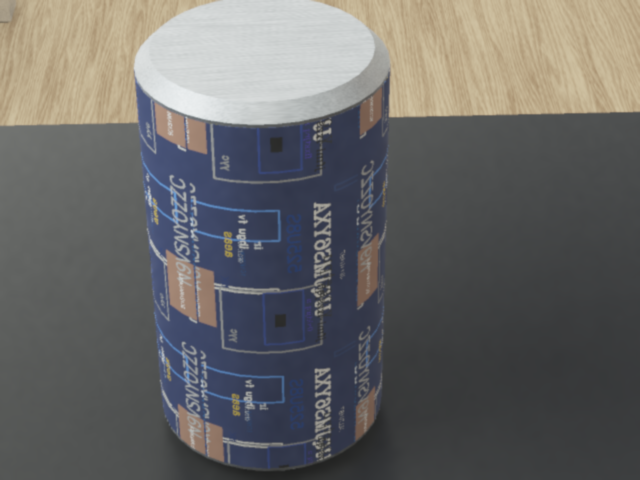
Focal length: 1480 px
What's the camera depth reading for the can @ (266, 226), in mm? Around 372 mm.
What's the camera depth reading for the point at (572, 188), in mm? Around 547 mm.
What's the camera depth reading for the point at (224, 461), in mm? Around 421 mm.
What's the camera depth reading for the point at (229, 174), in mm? Around 364 mm.
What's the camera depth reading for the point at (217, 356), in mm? Around 399 mm.
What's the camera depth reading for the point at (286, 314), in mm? Around 388 mm.
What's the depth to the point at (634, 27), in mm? Around 2014 mm.
